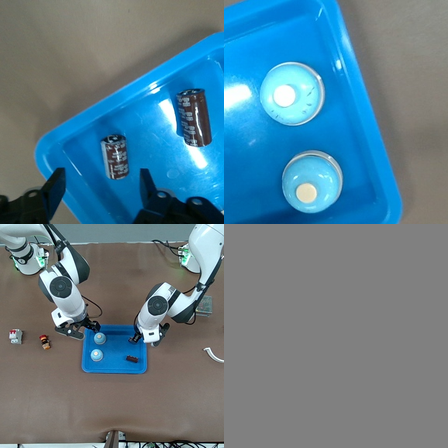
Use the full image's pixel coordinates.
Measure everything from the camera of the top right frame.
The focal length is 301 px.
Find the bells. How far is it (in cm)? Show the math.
Position in the image: (292, 94)
Endpoints: (264, 79), (320, 107)
Size in pixels = √((320 - 264)² + (107 - 79)²) = 63 px
True size ≈ 6.0 cm
Depth = focal length · true size / size in pixels = 301 · 6.0 / 63 = 28.7 cm
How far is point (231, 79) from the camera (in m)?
0.316
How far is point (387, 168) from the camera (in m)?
0.293
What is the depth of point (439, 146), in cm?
31.5
